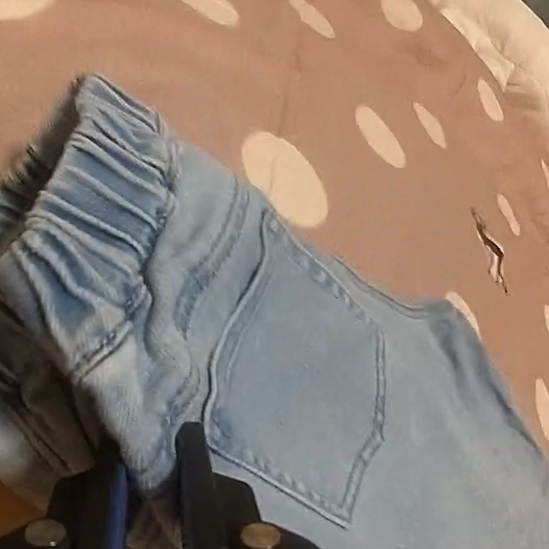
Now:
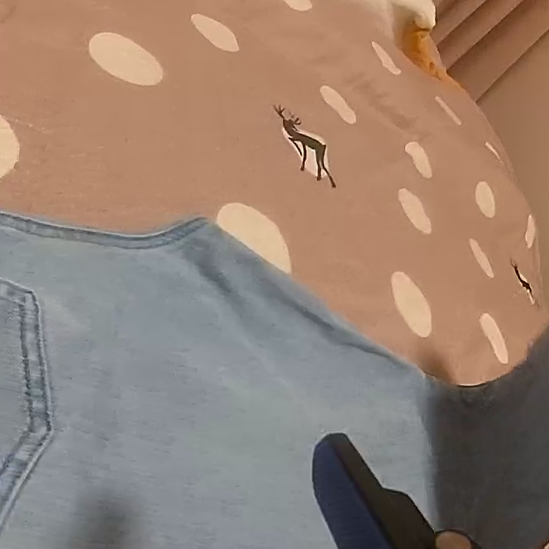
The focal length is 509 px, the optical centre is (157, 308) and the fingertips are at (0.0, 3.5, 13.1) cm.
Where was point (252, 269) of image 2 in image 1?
[475, 352]
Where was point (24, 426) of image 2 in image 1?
[370, 431]
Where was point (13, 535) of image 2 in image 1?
[357, 518]
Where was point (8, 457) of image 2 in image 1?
[359, 455]
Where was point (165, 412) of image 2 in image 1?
[429, 446]
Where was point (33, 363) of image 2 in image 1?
[381, 382]
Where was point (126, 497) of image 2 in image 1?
[409, 507]
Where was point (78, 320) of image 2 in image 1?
[400, 359]
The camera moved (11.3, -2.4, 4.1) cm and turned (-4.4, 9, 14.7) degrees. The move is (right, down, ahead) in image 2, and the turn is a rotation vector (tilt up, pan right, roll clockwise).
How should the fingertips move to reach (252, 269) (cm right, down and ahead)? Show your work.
Same point in image 1: (475, 352)
Lens distortion: too large to triangulate
Estimated depth ≈ 28.1 cm
Right of the camera = (x - centre x) * depth / focal length = (252 - 157) * 28.1 / 509 = 5.2 cm
Down from the camera = (y - centre y) * depth / focal length = (269 - 308) * 28.1 / 509 = -2.2 cm
Offset = (right, down, depth) - fingertips = (5.2, -2.2, 28.1) - (0.0, 3.5, 13.1) = (5.2, -5.7, 15.0) cm
Between the fingers? no
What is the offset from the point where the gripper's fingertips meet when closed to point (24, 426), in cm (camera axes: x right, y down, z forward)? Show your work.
Same point in image 1: (370, 431)
Lens distortion: too large to triangulate
Estimated depth ≈ 17.7 cm
Right of the camera ≈ -4.8 cm
Down from the camera ≈ 4.3 cm
Offset = (right, down, depth) - fingertips = (-4.8, 4.3, 17.7) - (0.0, 3.5, 13.1) = (-4.8, 0.8, 4.6) cm
Between the fingers? no
